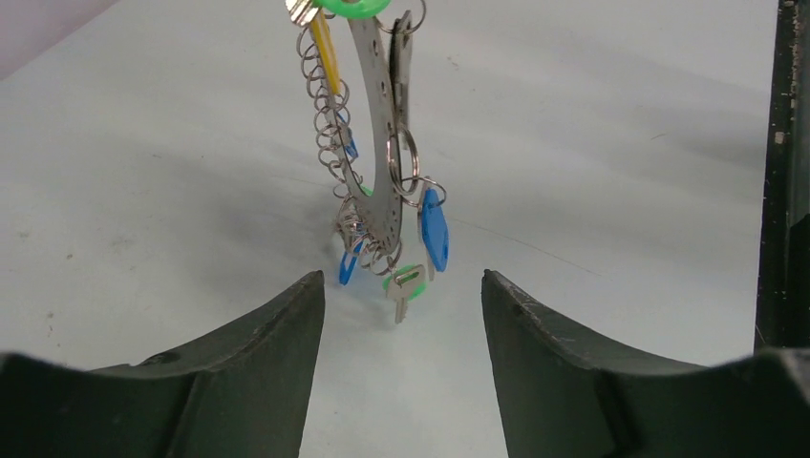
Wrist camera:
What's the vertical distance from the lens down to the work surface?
26.0 cm.
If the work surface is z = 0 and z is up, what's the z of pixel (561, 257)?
0.0 cm.
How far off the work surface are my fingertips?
12.3 cm.
